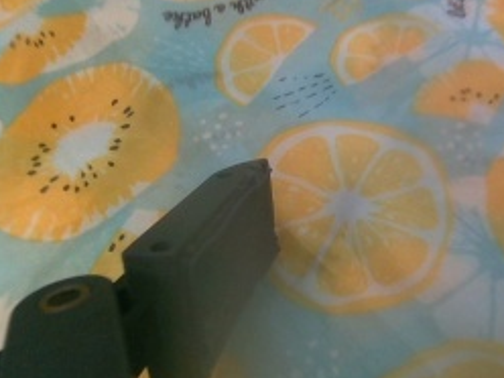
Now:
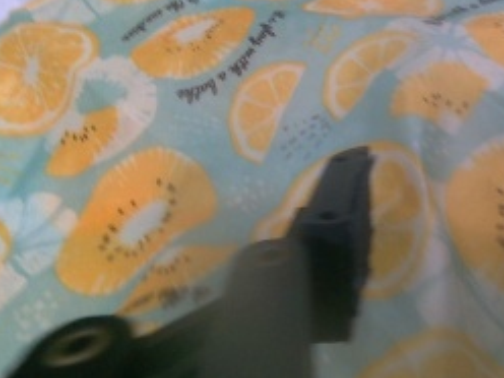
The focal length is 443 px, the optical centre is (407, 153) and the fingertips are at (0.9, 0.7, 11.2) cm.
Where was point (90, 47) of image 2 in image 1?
out of view
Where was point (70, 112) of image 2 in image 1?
[28, 15]
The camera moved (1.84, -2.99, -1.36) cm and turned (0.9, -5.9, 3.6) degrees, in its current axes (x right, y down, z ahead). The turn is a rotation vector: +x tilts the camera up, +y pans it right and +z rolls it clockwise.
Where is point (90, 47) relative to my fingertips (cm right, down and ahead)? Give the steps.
Same point in image 1: out of view, so can't triangulate
Depth by eye ~ 16.8 cm
Right of the camera ~ -12.2 cm
Down from the camera ~ -4.1 cm
From the fingertips = (right, down, depth) - fingertips = (-12.2, -4.1, 16.8) - (0.9, 0.7, 11.2) = (-13.1, -4.8, 5.6) cm
Between the fingers? no
